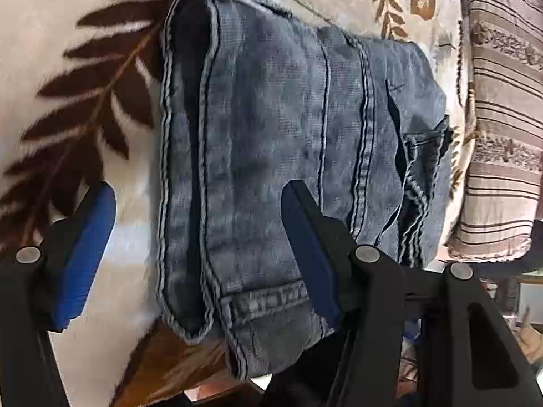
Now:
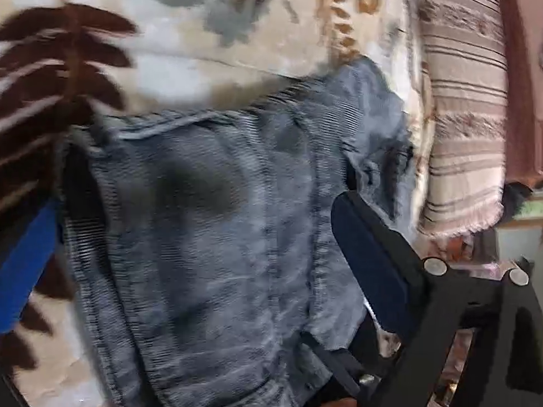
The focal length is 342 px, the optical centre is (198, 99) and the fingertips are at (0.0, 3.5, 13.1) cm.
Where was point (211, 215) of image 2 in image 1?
[280, 70]
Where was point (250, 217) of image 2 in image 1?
[310, 88]
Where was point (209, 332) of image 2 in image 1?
[263, 193]
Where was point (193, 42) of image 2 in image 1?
out of view
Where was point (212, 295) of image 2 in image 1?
[272, 153]
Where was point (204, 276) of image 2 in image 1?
[269, 130]
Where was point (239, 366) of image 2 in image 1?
[282, 247]
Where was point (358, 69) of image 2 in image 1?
[406, 48]
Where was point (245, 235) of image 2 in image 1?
[305, 104]
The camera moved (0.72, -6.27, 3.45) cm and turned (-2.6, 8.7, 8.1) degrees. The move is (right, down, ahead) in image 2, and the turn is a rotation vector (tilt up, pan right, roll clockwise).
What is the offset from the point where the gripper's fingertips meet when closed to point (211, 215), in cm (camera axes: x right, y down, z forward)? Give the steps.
In image 1: (280, 70)
Lens distortion: small
With the camera's turn undone = (280, 70) rotated by (2.6, -8.7, -8.1) degrees = (221, 48)
Parallax in y = 48 − 215 = -167 px
Pixels from centre = 48 − 99 = -51 px
Depth = (focal length × move down − pixels from centre × move ahead) / parallax = (342 × (-6.27) − (-51) × 3.45) / (-167) = (-2144.34 − (-175.95)) / (-167) = -1968.39 / (-167) = 11.8 cm
Right of the camera ≈ 0.5 cm
Down from the camera ≈ 4.2 cm
Offset = (right, down, depth) − fingertips = (0.5, 4.2, 11.8) − (0.0, 3.5, 13.1) = (0.5, 0.7, -1.3) cm
Between the fingers? yes
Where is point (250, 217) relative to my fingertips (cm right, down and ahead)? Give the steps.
In image 1: (310, 88)
Lens distortion: small
With the camera's turn undone = (310, 88) rotated by (2.6, -8.7, -8.1) degrees = (252, 62)
Parallax in y = 62 − 217 = -155 px
Pixels from centre = 62 − 99 = -37 px
Depth = (focal length × move down − pixels from centre × move ahead) / parallax = (342 × (-6.27) − (-37) × 3.45) / (-155) = (-2144.34 − (-127.65)) / (-155) = -2016.69 / (-155) = 13.0 cm
Right of the camera ≈ 2.1 cm
Down from the camera ≈ 4.7 cm
Offset = (right, down, depth) − fingertips = (2.1, 4.7, 13.0) − (0.0, 3.5, 13.1) = (2.1, 1.2, -0.1) cm
Between the fingers? maybe
